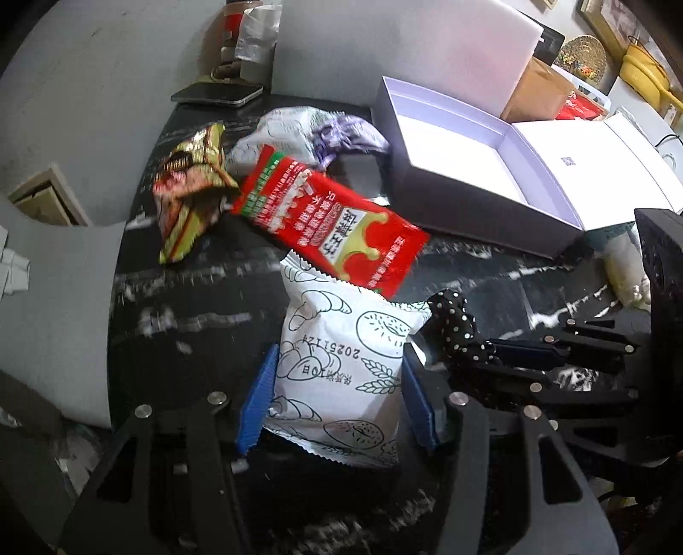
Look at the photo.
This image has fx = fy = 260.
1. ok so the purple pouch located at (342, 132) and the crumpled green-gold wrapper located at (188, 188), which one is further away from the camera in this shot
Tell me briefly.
The purple pouch is farther.
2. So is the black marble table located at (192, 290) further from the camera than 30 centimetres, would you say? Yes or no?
No
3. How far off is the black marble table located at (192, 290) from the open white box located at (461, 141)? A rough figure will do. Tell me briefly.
Just about 39 centimetres.
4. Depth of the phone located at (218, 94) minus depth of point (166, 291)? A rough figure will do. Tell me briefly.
13 centimetres, approximately.
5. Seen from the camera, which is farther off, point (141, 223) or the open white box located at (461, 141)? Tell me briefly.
I think the open white box located at (461, 141).
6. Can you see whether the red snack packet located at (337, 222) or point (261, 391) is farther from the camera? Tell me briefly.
The red snack packet located at (337, 222), by depth.
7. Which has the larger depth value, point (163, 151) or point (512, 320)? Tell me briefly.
Point (163, 151) is farther.
